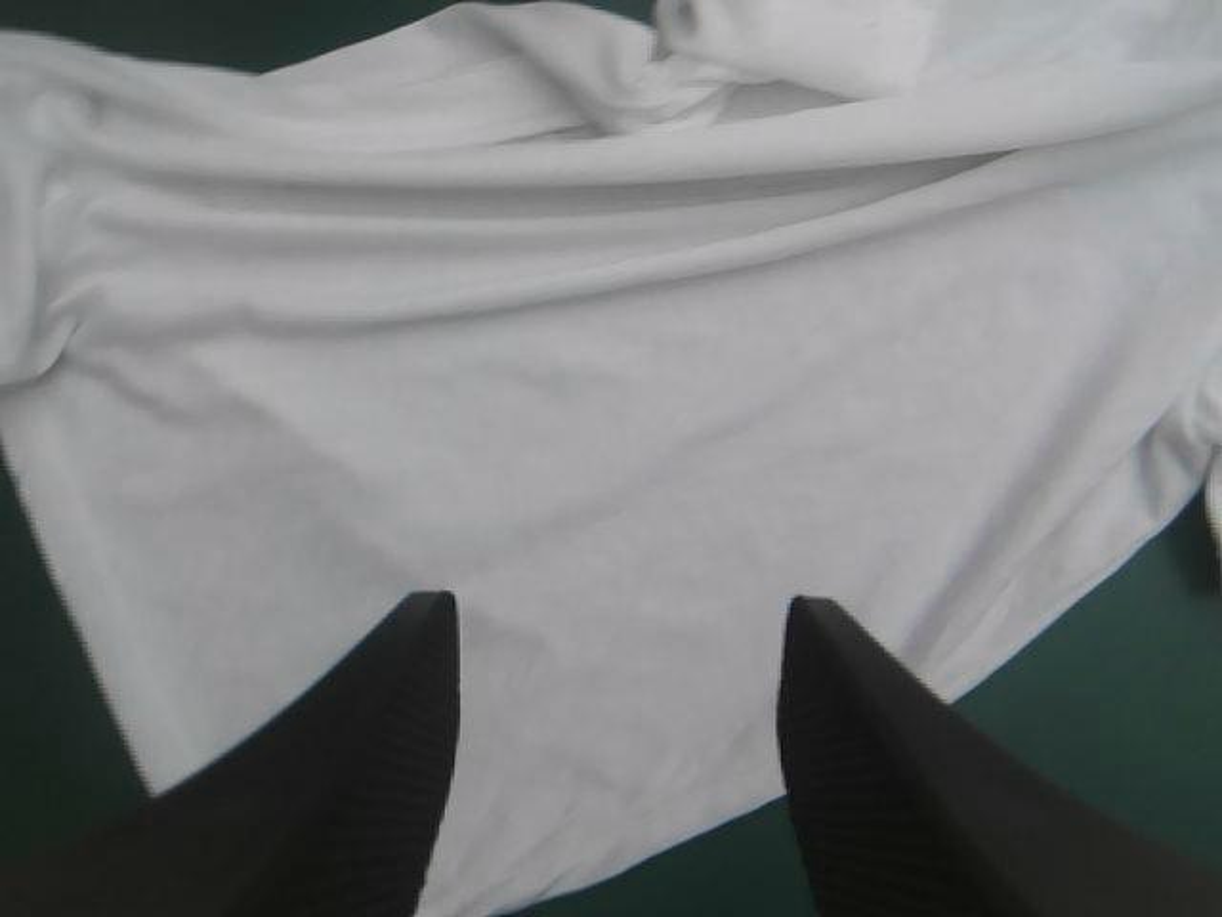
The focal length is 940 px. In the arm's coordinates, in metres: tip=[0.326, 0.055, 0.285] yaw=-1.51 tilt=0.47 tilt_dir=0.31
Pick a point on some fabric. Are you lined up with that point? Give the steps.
Fabric: at (625, 339)
Going straight down, the gripper lands at: (681, 565)
Gap right in the image ≈ -0.021 m
Gap up in the image ≈ 0.078 m
Image right, in the arm's axes = (cos(yaw), sin(yaw)) = (cos(-1.51), sin(-1.51)) = (0.061, -0.998)
Image up, in the arm's axes = (-sin(yaw), cos(yaw)) = (0.998, 0.061)
Move = gap right × image right + gap up × image up = -0.021 × (0.061, -0.998) + 0.078 × (0.998, 0.061) = (0.077, 0.026) m
Goal = tip + move = (0.326, 0.055) + (0.077, 0.026) = (0.403, 0.081) m
Distance to move = √(0.077² + 0.026²) = 0.081 m
Lined up (within 0.02 m)? 0.081 ≥ 0.02, so no
